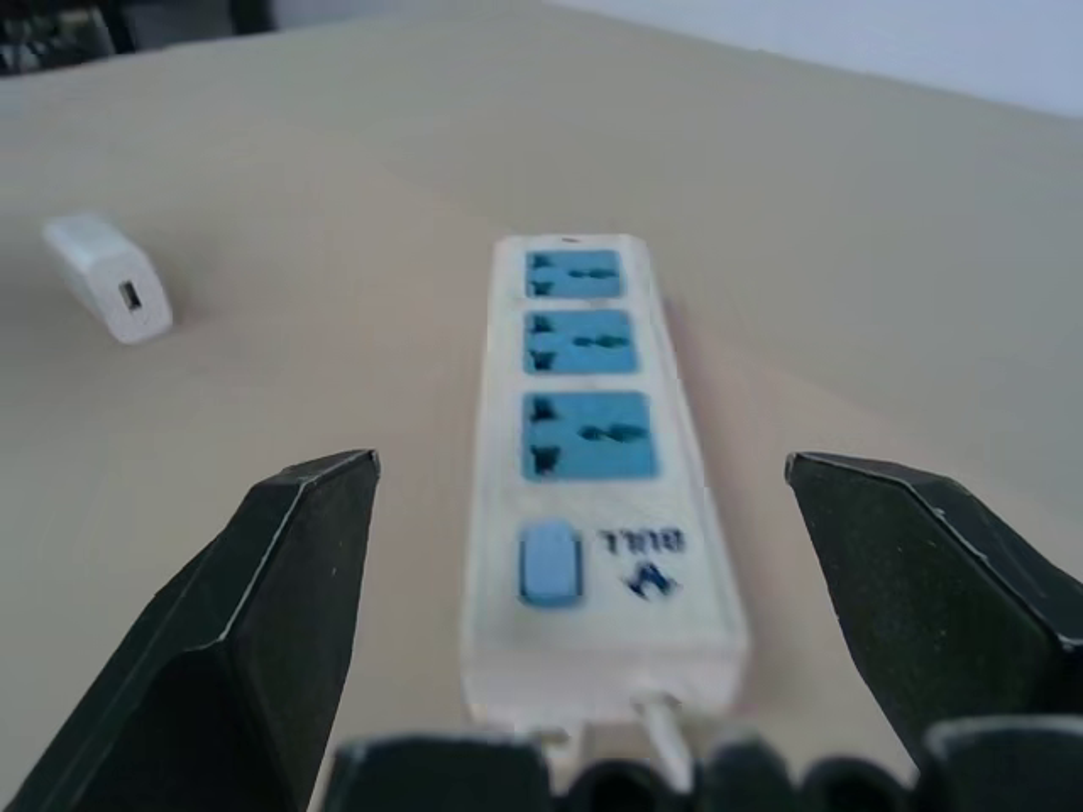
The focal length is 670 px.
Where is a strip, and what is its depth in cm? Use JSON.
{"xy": [593, 457], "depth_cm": 17.2}
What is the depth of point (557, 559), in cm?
14.6
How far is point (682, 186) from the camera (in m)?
0.38
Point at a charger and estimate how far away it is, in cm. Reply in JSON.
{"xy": [105, 276], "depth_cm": 24.4}
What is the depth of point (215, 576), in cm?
6.3
